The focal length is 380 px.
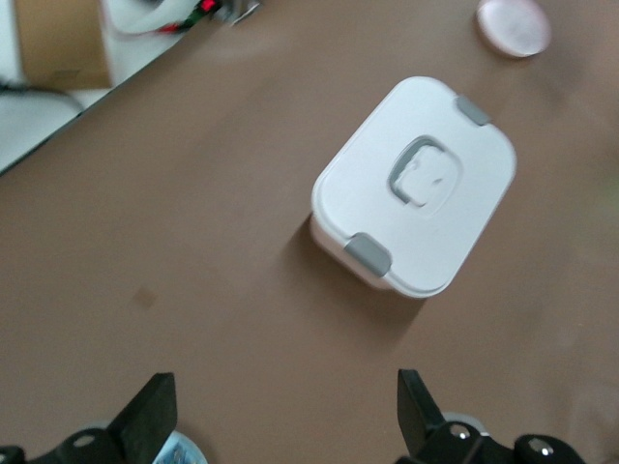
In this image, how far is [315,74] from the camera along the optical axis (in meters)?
0.743

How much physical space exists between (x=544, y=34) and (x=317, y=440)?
101.6 centimetres

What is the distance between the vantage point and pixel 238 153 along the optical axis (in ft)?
2.182

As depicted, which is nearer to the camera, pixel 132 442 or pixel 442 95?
pixel 132 442

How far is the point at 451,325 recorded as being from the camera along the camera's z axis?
2.202 feet

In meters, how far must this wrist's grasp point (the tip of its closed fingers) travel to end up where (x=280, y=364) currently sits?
0.449

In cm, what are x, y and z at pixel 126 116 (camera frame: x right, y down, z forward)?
(-31.8, -20.5, 63.5)

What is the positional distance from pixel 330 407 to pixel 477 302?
333 mm

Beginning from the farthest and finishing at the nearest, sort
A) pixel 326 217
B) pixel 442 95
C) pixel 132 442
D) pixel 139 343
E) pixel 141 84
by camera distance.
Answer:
pixel 141 84 > pixel 442 95 > pixel 139 343 > pixel 326 217 > pixel 132 442

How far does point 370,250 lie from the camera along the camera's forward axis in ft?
1.676

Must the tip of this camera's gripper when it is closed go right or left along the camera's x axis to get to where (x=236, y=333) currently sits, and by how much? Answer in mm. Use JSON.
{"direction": "left", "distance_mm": 109}

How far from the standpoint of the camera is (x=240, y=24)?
73.3cm

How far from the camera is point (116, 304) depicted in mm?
559

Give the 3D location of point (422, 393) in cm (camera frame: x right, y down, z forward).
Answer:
(3.7, 5.3, 12.7)

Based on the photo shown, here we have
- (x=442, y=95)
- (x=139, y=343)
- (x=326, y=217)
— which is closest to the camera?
(x=326, y=217)

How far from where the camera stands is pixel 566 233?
2.570 feet

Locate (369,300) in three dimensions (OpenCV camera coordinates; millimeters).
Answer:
(99, 110, 650)

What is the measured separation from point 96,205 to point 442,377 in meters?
0.639

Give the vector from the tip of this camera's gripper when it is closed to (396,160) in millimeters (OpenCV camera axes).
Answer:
(134, -174, 391)

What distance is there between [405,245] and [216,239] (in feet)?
0.995

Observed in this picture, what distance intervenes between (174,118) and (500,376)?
73.9 centimetres

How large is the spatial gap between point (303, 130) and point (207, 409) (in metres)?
0.499

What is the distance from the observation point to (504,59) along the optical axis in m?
0.874

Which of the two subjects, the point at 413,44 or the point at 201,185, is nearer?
the point at 201,185

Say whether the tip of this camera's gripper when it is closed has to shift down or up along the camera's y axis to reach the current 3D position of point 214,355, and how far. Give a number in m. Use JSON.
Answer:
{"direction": "down", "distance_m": 0.119}

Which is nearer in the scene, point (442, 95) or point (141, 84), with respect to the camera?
point (442, 95)

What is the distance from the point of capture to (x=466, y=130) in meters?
0.589
